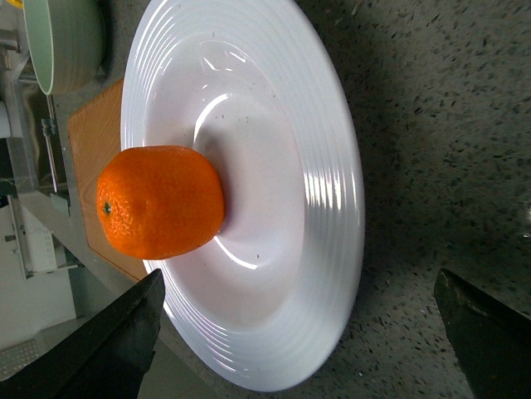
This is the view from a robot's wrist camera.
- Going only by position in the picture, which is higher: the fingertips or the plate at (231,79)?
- The plate at (231,79) is higher in the picture.
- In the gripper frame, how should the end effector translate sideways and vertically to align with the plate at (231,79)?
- Move the gripper 2.7 centimeters to the left and 3.9 centimeters up.
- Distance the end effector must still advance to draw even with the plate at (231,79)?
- 11.1 centimeters forward.
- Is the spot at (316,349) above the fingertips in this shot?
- No.
